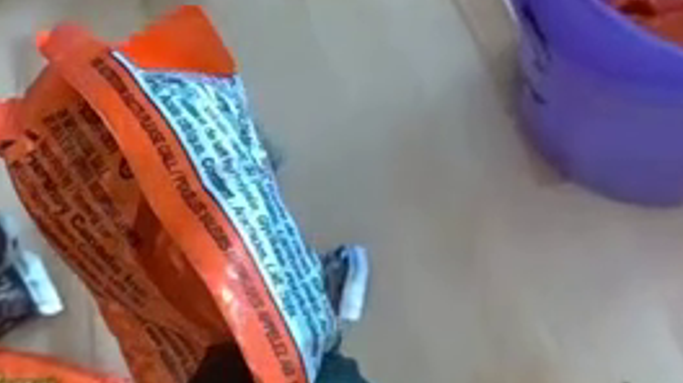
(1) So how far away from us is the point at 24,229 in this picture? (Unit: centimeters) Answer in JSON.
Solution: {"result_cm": 36.2}
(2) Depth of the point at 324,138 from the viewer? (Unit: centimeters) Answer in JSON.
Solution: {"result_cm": 38.5}
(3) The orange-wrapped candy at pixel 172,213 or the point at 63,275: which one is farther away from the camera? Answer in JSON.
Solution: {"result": "point at 63,275"}
